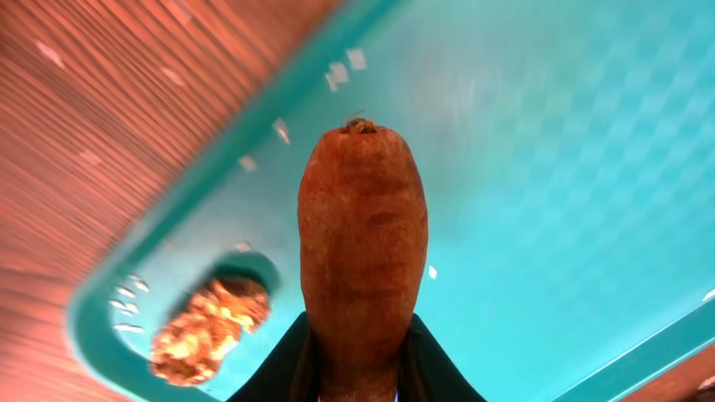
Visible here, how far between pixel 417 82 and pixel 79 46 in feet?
0.475

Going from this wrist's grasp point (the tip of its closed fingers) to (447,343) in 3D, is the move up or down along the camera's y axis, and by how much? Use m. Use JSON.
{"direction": "down", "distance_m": 0.057}

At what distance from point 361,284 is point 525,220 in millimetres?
157

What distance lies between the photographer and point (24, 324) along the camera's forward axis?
199mm

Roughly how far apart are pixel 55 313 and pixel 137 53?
0.497 feet

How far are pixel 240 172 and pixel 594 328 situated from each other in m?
0.245

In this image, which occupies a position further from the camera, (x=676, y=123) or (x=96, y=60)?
(x=676, y=123)

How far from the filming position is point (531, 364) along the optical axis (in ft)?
0.809

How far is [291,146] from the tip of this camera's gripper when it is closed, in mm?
103

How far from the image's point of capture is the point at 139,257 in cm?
18.7

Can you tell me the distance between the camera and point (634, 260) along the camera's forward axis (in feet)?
0.722

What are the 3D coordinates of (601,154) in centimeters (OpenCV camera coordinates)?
(12.8, -2.5, 19.0)

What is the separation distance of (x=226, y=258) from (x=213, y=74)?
0.092m

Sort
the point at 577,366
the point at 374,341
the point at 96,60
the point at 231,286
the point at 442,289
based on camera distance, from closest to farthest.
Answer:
1. the point at 374,341
2. the point at 96,60
3. the point at 231,286
4. the point at 442,289
5. the point at 577,366

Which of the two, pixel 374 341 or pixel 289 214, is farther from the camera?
pixel 289 214

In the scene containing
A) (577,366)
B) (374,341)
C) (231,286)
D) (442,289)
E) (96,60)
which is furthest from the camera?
(577,366)

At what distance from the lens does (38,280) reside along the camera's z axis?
18.9 centimetres

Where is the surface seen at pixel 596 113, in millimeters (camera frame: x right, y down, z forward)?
(119, -44, 180)

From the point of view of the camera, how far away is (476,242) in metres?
0.203

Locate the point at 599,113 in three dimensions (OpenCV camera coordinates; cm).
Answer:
(12.1, -4.4, 18.1)

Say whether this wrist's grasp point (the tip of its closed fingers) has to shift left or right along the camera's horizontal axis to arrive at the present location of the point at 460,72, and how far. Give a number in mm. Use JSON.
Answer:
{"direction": "right", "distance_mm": 48}

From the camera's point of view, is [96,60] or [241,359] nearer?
[96,60]

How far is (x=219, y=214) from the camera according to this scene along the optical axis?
7.18 inches

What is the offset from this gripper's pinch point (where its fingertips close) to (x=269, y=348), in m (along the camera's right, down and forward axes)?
(-0.053, 0.055, 0.123)

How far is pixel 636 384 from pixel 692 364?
0.203ft

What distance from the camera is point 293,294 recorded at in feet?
0.671

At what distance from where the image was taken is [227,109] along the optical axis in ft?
0.544
